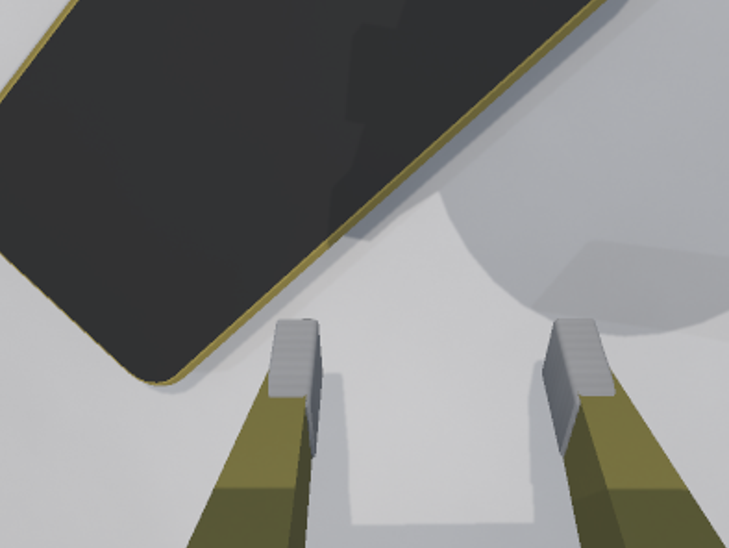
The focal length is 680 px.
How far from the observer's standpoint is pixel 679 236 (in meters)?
0.136

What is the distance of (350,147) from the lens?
5.28 inches

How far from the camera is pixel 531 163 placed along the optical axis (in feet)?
0.446

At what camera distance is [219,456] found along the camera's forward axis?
18.3 cm

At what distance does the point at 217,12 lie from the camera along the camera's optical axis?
0.129 metres

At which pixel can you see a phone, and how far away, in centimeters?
(287, 47), 12.9 centimeters

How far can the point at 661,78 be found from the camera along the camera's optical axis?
125mm

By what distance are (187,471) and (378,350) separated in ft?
0.216

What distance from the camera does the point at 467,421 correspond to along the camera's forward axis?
0.536ft

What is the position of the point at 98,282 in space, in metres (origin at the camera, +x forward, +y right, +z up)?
(0.159, -0.060, -0.002)

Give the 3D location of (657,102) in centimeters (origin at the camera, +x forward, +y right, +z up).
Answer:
(12.6, 5.7, 3.3)

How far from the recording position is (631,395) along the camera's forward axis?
152 millimetres
